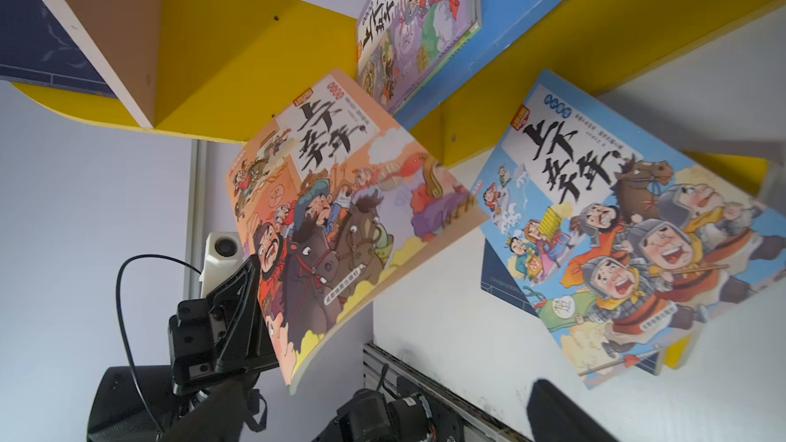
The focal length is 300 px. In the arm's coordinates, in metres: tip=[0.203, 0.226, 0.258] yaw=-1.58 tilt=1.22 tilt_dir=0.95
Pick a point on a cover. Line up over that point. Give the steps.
Cover: at (633, 246)
Going straight down, the gripper lands at: (731, 331)
Error right in the image ~ -0.039 m
Error up in the image ~ 0.055 m
Image right, in the arm's axes = (cos(yaw), sin(yaw)) = (cos(-1.58), sin(-1.58)) = (-0.009, -1.000)
Image up, in the arm's axes = (-sin(yaw), cos(yaw)) = (1.000, -0.009)
Move = error right * image right + error up * image up = -0.039 * (-0.009, -1.000) + 0.055 * (1.000, -0.009) = (0.055, 0.039) m
Target = tip + move = (0.203, 0.226) + (0.055, 0.039) = (0.258, 0.265) m
Length of the move = sqrt(0.055**2 + 0.039**2) = 0.067 m
Already lined up (within 0.02 m)? 0.067 >= 0.02, so no
